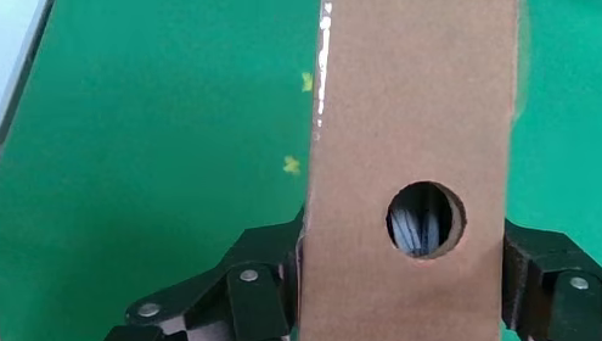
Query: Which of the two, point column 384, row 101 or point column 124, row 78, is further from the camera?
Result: Point column 124, row 78.
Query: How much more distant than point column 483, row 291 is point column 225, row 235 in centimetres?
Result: 25.0cm.
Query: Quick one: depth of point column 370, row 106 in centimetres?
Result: 13.3cm.
